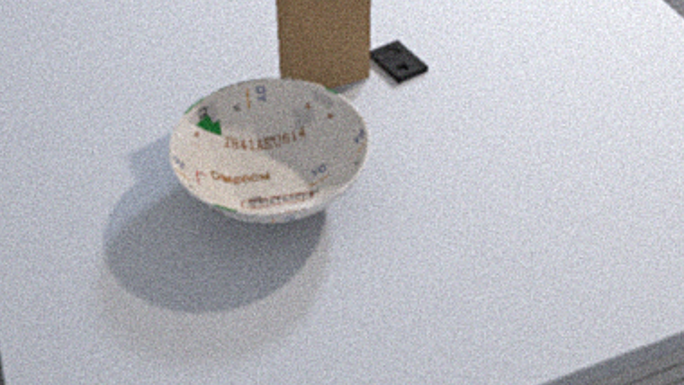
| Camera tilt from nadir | 44° |
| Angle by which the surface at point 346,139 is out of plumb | 43° |
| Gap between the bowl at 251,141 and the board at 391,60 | 13.2 centimetres |
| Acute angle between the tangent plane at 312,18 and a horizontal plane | 90° |
